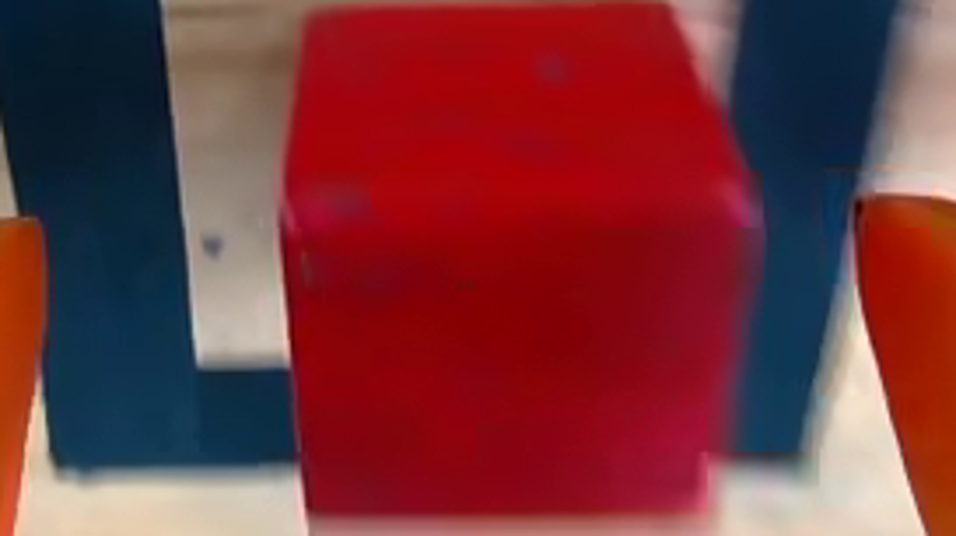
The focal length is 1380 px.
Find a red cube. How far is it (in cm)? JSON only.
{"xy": [523, 204], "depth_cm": 11.2}
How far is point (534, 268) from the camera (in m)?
0.113
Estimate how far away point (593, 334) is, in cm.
11.7
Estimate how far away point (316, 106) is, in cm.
12.8
